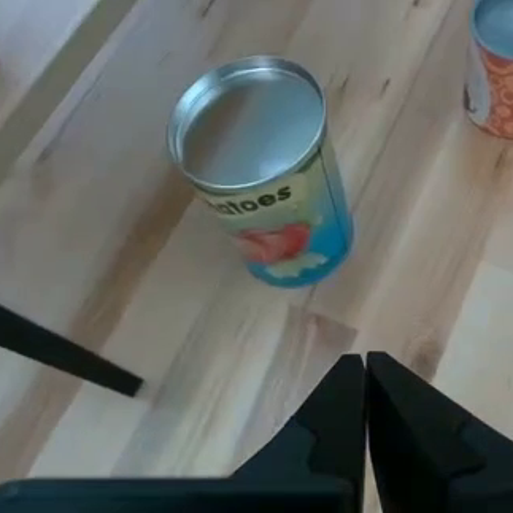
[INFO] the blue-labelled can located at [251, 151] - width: 5.7 centimeters
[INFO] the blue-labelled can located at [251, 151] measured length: 11.2 centimeters
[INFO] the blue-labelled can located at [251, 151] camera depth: 20.4 centimeters
